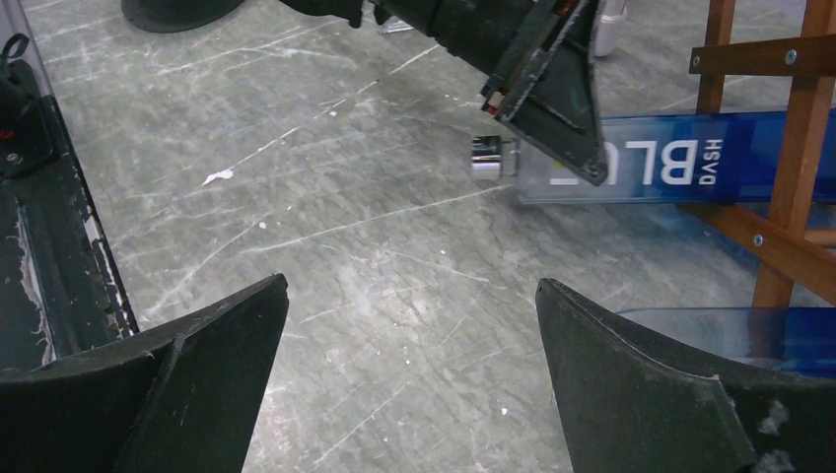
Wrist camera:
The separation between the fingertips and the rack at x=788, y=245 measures 227 millimetres.
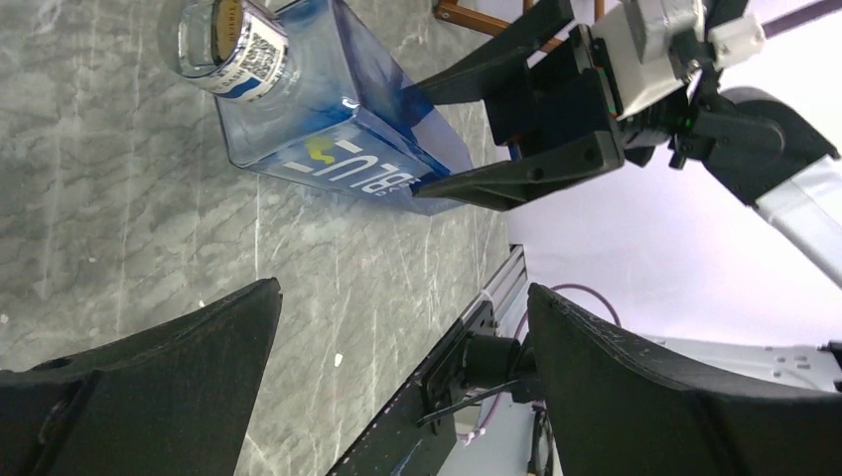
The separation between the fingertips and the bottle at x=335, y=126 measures 69 millimetres.
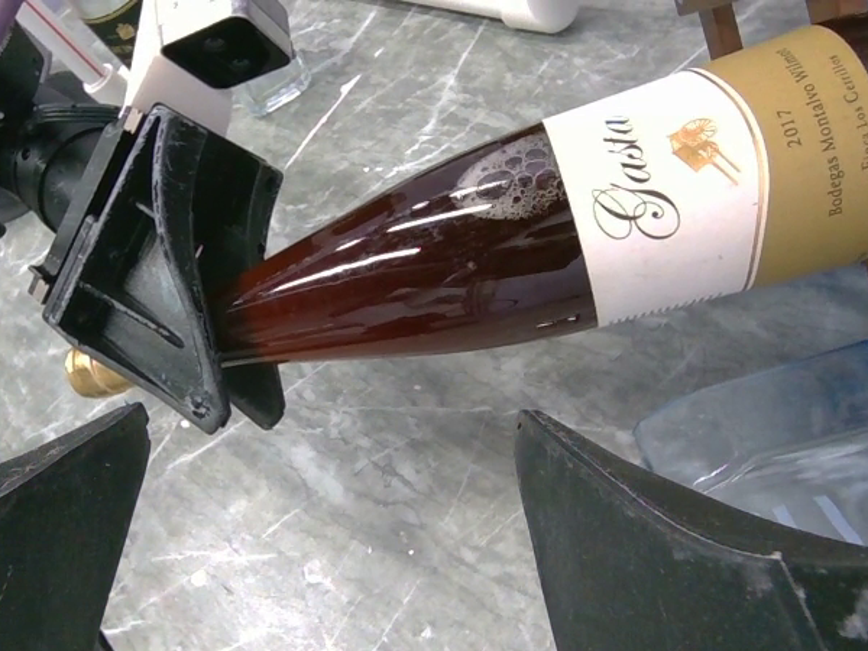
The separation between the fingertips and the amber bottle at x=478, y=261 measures 81 millimetres.
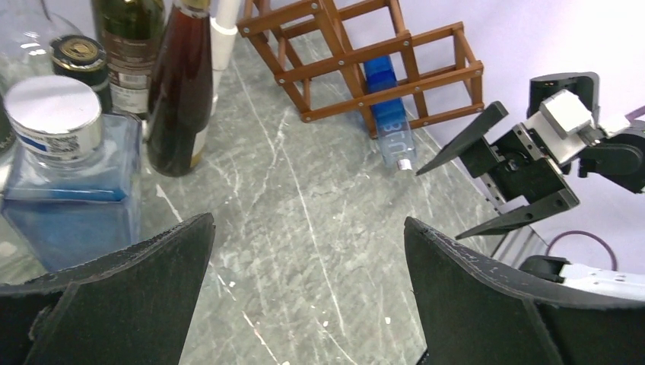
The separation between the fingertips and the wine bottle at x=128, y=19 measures 350 millimetres.
